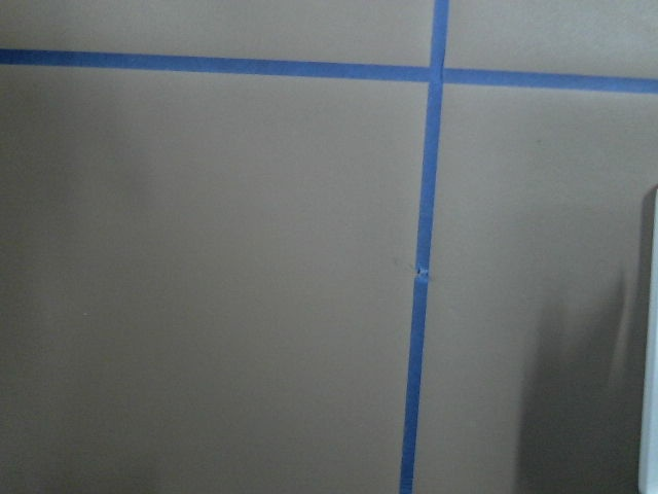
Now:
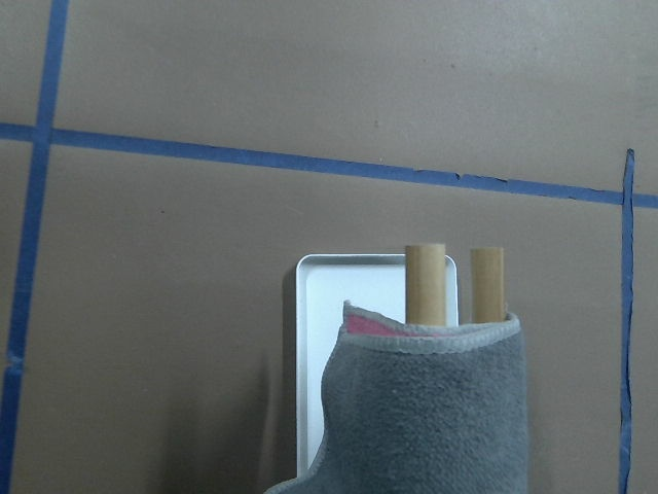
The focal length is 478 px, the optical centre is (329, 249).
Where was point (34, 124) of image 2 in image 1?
[428, 64]
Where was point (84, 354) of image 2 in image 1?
[474, 266]
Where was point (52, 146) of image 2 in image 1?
[444, 85]
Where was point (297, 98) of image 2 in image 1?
out of view
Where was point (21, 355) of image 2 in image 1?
[426, 267]
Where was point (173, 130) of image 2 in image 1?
[548, 62]
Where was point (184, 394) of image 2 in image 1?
[554, 300]
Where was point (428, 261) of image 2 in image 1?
out of view
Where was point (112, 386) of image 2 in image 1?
[496, 292]
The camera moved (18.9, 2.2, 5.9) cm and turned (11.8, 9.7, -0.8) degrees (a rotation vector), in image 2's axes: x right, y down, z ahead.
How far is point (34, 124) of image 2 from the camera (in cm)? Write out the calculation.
In image 1: (428, 64)
Lens distortion: small
With the camera's turn undone = (428, 64) rotated by (-11.8, -9.7, 0.8) degrees = (344, 174)
Disparity in x = 344 - 34 = 310 px
Pixels from centre = 344 - 329 = 15 px
Depth = (focal length * move right - pixels from centre * move ahead) / disparity = (478 * 18.9 - 15 * 5.9) / 310 = (9034.2 - 88.5) / 310 = 8945.7 / 310 = 28.9 cm
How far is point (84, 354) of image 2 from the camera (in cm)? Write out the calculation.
In image 1: (474, 266)
Lens distortion: small
With the camera's turn undone = (474, 266) rotated by (-11.8, -9.7, 0.8) degrees = (391, 366)
Disparity in x = 391 - 84 = 307 px
Pixels from centre = 391 - 329 = 62 px
Depth = (focal length * move right - pixels from centre * move ahead) / disparity = (478 * 18.9 - 62 * 5.9) / 307 = (9034.2 - 365.8) / 307 = 8668.4 / 307 = 28.2 cm
